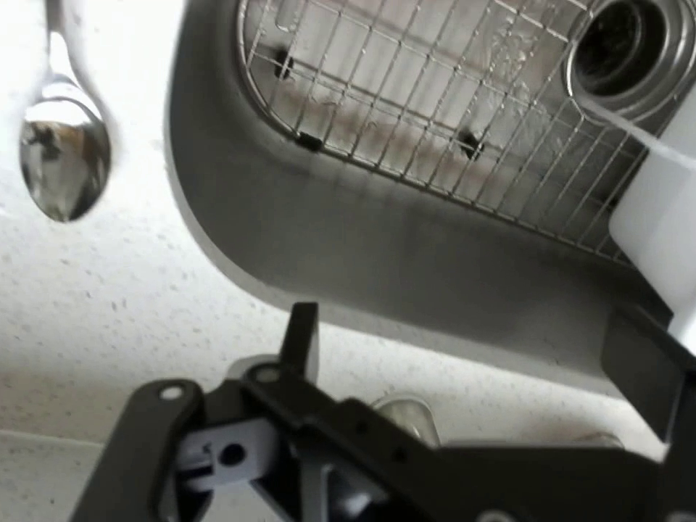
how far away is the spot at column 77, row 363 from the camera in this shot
28.6 centimetres.
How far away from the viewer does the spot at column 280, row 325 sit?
29.2 centimetres.
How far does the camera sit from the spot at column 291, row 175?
43.3 centimetres.
